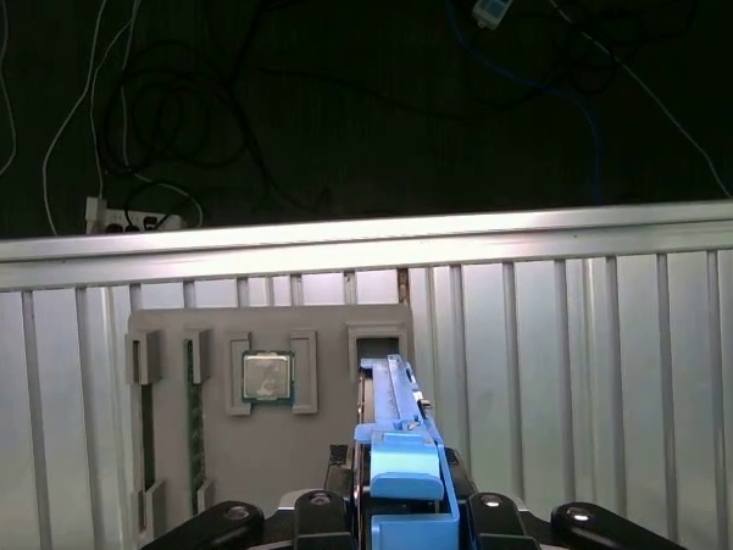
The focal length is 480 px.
Judging from the image, how far is the processor chip at <266, 377> from pixel <707, 362> in mm? Answer in JSON.
Answer: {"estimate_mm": 335}
Which one is less deep in the scene, the disk at <398, 438> or the processor chip at <266, 377>? Answer in JSON.
Answer: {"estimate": "disk"}
Pixel <327, 146> vs the ribbed metal table at <588, 372>, which is nearer the lens? Answer in JSON.
Answer: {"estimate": "ribbed metal table at <588, 372>"}
distance the disk at <398, 438> and the grey fixture plate at <282, 445>
(Unit: mm) Answer in JSON.
Answer: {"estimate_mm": 241}
Distance of the grey fixture plate at <282, 445> from camera < 820 millimeters? Answer in JSON.
Answer: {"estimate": true}
Give me the direct distance from the ribbed metal table at <588, 372> to pixel <448, 85>. (Unit: mm) Answer in JSON.
Answer: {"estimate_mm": 994}
So which is further, pixel <468, 227> or pixel <448, 85>? Answer in JSON.
Answer: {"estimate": "pixel <448, 85>"}
